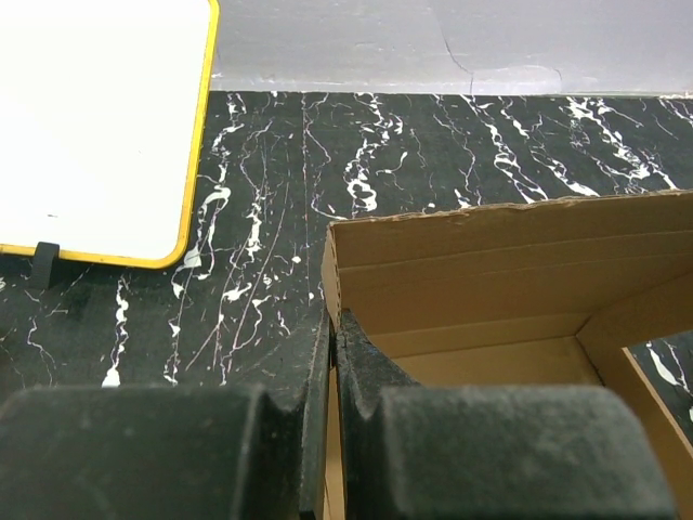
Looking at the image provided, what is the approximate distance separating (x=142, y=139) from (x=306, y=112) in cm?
21.3

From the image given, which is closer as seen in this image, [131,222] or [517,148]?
[131,222]

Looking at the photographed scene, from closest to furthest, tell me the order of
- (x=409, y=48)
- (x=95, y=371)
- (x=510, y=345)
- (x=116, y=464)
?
(x=116, y=464), (x=95, y=371), (x=510, y=345), (x=409, y=48)

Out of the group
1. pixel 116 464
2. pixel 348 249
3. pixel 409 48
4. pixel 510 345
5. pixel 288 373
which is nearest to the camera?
pixel 116 464

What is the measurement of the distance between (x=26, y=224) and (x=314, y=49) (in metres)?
0.348

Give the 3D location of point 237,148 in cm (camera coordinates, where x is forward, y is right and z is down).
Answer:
(42.0, -10.0, -11.3)

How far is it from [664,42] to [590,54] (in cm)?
9.2

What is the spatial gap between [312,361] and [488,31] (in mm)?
527

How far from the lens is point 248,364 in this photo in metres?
0.276

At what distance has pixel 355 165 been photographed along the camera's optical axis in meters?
0.415

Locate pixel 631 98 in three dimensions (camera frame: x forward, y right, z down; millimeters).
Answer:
(538, 377, -212)

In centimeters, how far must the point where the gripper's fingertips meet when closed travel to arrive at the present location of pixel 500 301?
11.5

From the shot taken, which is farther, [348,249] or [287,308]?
[287,308]

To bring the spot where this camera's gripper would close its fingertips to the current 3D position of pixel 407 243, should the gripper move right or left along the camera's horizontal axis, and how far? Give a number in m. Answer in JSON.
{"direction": "right", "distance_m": 0.028}

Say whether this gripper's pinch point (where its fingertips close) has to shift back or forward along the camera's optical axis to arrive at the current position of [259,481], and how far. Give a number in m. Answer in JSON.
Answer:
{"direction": "back", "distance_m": 0.109}

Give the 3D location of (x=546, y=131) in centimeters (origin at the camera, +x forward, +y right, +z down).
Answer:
(47.5, 23.5, -14.8)

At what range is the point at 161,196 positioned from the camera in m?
0.296

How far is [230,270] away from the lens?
0.324m

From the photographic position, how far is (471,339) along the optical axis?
27.0 cm

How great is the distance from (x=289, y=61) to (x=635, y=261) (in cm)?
42.0

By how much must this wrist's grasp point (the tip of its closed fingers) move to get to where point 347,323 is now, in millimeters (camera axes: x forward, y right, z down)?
(-25, 4, -1)

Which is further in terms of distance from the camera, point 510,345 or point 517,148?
point 517,148

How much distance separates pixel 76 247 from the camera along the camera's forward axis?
0.290m

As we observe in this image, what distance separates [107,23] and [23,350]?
0.238m

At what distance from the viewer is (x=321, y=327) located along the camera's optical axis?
0.396 feet

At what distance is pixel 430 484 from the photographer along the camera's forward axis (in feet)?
0.096

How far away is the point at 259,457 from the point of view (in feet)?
0.129
